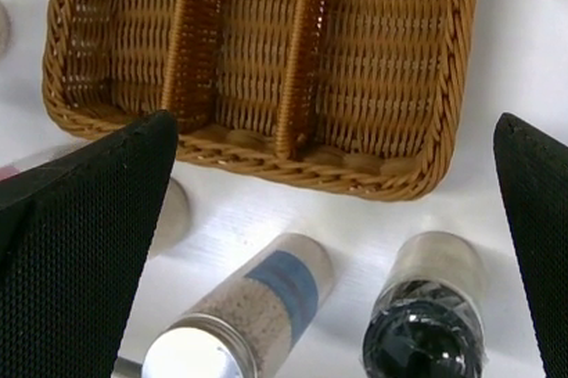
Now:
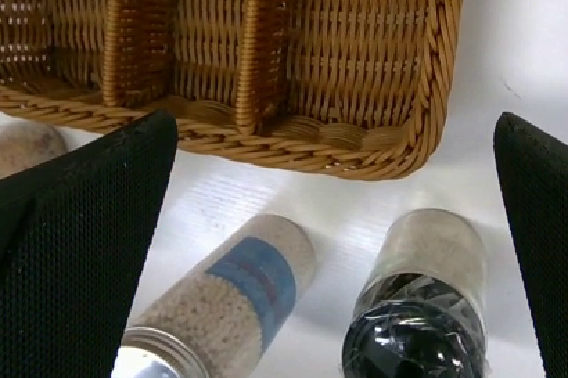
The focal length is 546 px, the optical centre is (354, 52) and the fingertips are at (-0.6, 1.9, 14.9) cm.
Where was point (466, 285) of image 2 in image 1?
[467, 293]
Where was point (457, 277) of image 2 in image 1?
[460, 286]
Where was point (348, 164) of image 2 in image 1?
[369, 187]
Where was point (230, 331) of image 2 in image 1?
[268, 324]
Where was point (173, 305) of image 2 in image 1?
[221, 299]
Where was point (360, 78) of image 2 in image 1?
[380, 114]
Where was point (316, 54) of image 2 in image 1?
[342, 93]
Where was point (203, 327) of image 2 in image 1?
[247, 318]
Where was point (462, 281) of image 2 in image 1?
[464, 289]
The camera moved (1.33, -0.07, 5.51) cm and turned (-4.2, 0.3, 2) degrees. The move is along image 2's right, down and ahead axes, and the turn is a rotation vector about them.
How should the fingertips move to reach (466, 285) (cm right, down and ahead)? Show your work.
Same point in image 1: (467, 293)
Lens distortion: small
With the camera's turn undone = (467, 293) rotated by (4.2, -0.3, -2) degrees = (468, 243)
Disparity in y = 243 - 285 = -42 px
Pixels from centre = 243 - 52 = 191 px
Depth = (focal length * move down - pixels from centre * move ahead) / disparity = (546 * (-0.07) - 191 * 5.51) / (-42) = (-38.22 - 1052.41) / (-42) = -1090.63 / (-42) = 26.0 cm
Right of the camera = (x - centre x) * depth / focal length = (466 - 354) * 26.0 / 546 = 5.3 cm
Down from the camera = (y - centre y) * depth / focal length = (285 - 52) * 26.0 / 546 = 11.1 cm
Offset = (right, down, depth) - fingertips = (5.3, 11.1, 26.0) - (-0.6, 1.9, 14.9) = (5.9, 9.2, 11.1) cm
Would closing now pinch that exact spot? no
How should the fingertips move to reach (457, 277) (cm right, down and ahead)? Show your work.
Same point in image 1: (460, 286)
Lens distortion: small
With the camera's turn undone = (460, 286) rotated by (4.2, -0.3, -2) degrees = (461, 236)
Disparity in y = 236 - 277 = -41 px
Pixels from centre = 236 - 52 = 184 px
Depth = (focal length * move down - pixels from centre * move ahead) / disparity = (546 * (-0.07) - 184 * 5.51) / (-41) = (-38.22 - 1013.84) / (-41) = -1052.06 / (-41) = 25.7 cm
Right of the camera = (x - centre x) * depth / focal length = (457 - 354) * 25.7 / 546 = 4.8 cm
Down from the camera = (y - centre y) * depth / focal length = (277 - 52) * 25.7 / 546 = 10.6 cm
Offset = (right, down, depth) - fingertips = (4.8, 10.6, 25.7) - (-0.6, 1.9, 14.9) = (5.4, 8.7, 10.8) cm
Would closing now pinch that exact spot? no
